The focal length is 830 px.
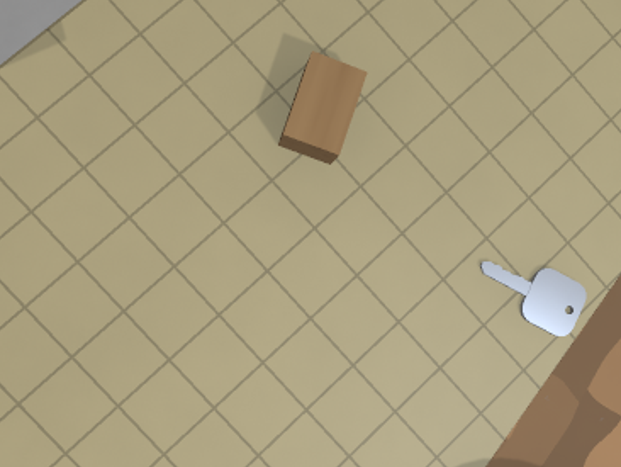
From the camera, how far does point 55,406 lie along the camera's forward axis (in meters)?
0.343

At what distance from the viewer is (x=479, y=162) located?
374mm

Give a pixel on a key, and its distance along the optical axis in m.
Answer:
(543, 298), 0.370 m

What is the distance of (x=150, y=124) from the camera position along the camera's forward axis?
0.357 meters

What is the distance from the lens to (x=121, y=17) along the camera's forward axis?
0.358m

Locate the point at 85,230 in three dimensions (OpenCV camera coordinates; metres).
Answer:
(-0.094, -0.001, 0.350)

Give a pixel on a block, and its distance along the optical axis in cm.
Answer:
[323, 107], 34.1 cm

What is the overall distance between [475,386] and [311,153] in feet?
0.416

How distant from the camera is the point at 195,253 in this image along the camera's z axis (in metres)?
0.355

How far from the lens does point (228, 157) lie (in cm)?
36.0

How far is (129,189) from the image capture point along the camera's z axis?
35.4 centimetres

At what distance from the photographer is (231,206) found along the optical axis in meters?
0.358

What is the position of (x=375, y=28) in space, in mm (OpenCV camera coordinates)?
(29, -92, 372)
